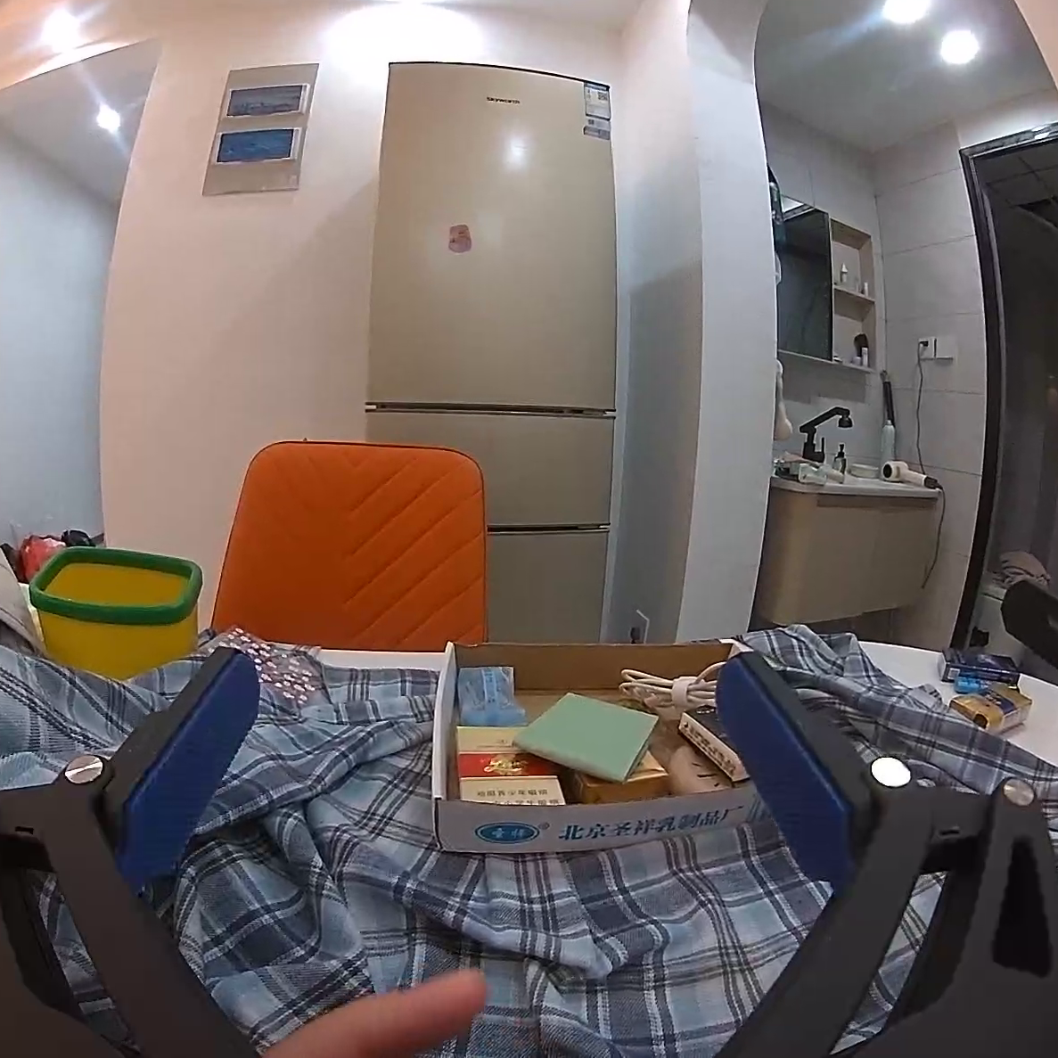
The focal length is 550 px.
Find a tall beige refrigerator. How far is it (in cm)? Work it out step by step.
Pixel: (493, 250)
Edges: (370, 349), (615, 356)
Apparent size = sqrt((615 - 370)^2 + (356 - 349)^2) = 245 px
Physical size: about 50.4 cm
Depth = focal length * physical size / apparent size = 550 * 50.4 / 245 = 113.1 cm
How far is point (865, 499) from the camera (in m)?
1.318
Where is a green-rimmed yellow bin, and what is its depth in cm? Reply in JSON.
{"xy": [117, 613], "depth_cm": 30.8}
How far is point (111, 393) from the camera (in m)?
1.410
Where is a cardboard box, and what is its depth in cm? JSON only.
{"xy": [547, 669], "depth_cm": 41.0}
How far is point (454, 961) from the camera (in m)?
0.167
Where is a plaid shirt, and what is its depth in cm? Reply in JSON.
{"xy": [309, 895], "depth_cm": 18.3}
